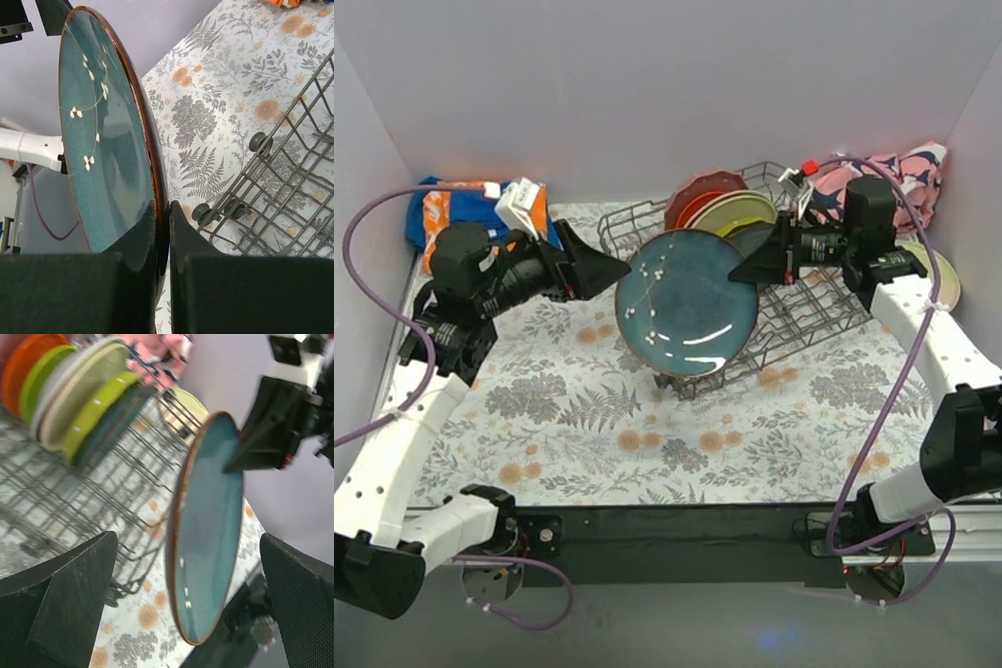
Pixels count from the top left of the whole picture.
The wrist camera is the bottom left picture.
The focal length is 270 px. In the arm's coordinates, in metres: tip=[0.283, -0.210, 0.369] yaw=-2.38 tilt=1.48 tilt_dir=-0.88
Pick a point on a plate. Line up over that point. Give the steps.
Plate: pixel (208, 536)
Going straight down, the gripper lands at: (26, 620)
Error right in the picture ≈ 0.098 m
Error up in the picture ≈ 0.063 m
Picture right, in the arm's axes = (cos(yaw), sin(yaw)) = (cos(-2.38), sin(-2.38)) = (-0.724, -0.690)
Picture up, in the arm's axes = (-sin(yaw), cos(yaw)) = (0.690, -0.724)
Move = error right × picture right + error up × picture up = 0.098 × (-0.724, -0.690) + 0.063 × (0.690, -0.724) = (-0.027, -0.113) m
New position = tip + move = (0.283, -0.210) + (-0.027, -0.113) = (0.256, -0.323) m
Length of the move = √((-0.027)² + (-0.113)²) = 0.116 m
Lined up already (within 0.02 m)? 0.116 ≥ 0.02, so no
